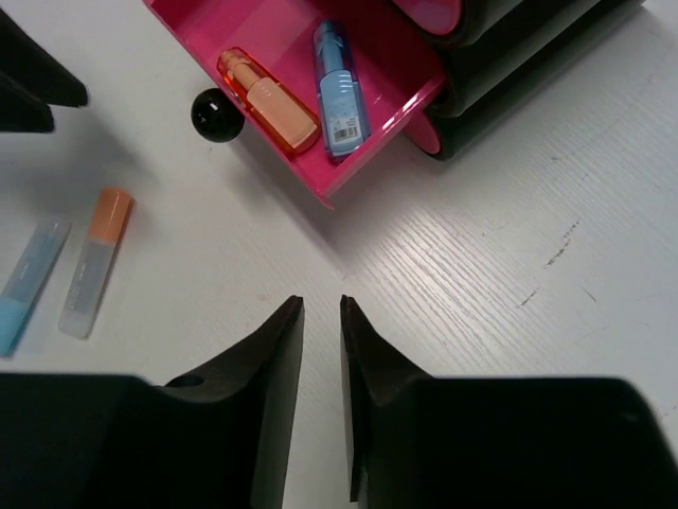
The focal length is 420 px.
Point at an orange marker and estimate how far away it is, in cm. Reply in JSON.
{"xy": [113, 204], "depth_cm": 32.3}
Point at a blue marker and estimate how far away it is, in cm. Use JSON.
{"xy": [32, 270], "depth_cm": 32.8}
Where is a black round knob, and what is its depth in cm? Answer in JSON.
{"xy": [217, 119], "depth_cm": 23.9}
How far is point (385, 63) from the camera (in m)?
0.23
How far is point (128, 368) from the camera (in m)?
0.31
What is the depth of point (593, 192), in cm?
27.9
